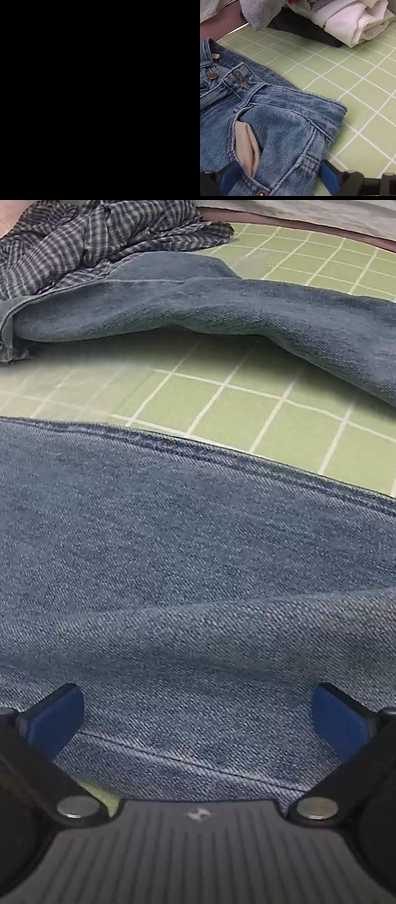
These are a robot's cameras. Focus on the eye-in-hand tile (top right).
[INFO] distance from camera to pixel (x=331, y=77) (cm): 24.0
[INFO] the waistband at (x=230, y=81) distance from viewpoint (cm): 21.5
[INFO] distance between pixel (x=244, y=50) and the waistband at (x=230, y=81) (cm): 14.7
